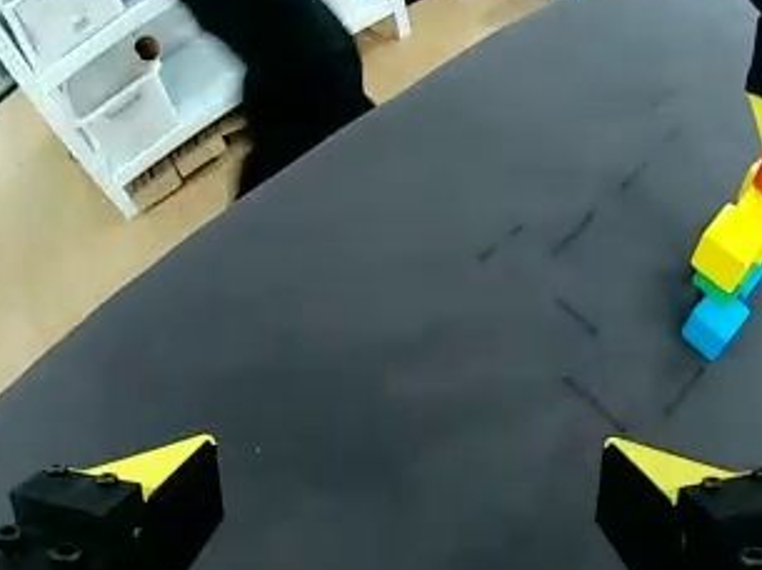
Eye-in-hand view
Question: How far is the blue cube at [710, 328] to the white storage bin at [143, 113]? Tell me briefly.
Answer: Roughly 148.0 cm in a straight line.

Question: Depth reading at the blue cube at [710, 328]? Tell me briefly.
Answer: 27.7 cm.

